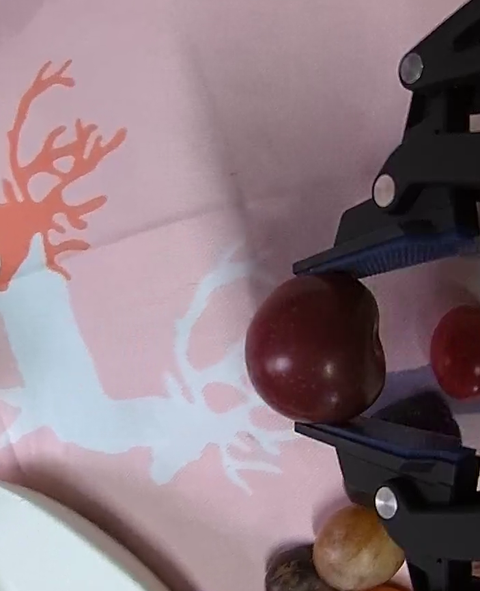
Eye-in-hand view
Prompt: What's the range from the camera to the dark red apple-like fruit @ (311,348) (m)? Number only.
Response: 0.095

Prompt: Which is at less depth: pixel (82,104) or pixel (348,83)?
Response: pixel (348,83)

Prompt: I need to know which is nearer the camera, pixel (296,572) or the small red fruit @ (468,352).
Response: small red fruit @ (468,352)

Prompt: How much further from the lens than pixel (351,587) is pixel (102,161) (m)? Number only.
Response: 0.039

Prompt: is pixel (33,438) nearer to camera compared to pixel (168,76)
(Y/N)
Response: N

